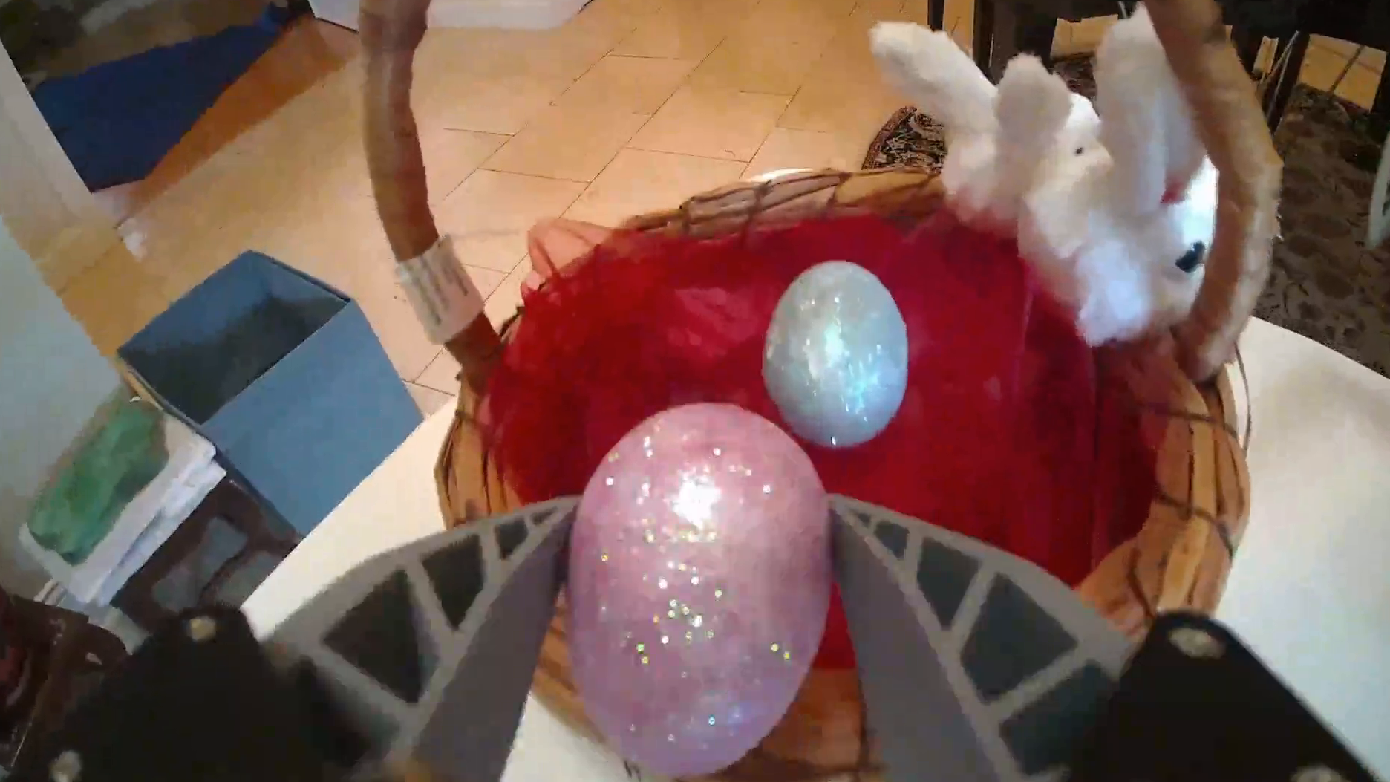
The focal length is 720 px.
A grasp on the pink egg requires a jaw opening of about 1.7 inches.
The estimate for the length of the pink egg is 2.4 inches.
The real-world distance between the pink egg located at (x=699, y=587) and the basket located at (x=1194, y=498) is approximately 5.6 inches.
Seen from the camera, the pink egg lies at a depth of 4.2 inches.
